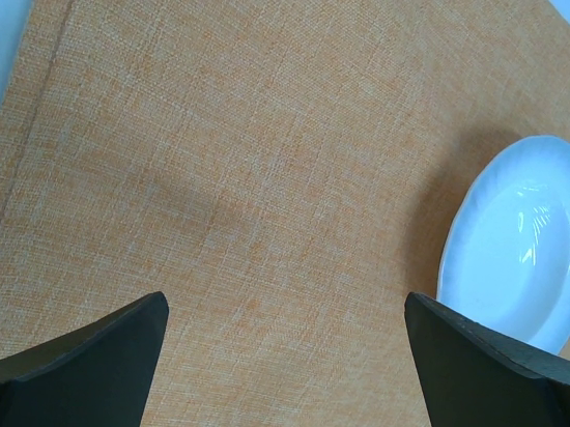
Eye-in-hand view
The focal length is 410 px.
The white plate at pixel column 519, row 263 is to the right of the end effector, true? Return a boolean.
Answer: True
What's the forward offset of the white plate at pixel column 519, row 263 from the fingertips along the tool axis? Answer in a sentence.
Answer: In the pointing direction, the distance still to close between the jaws and the white plate at pixel column 519, row 263 is 3.1 in.
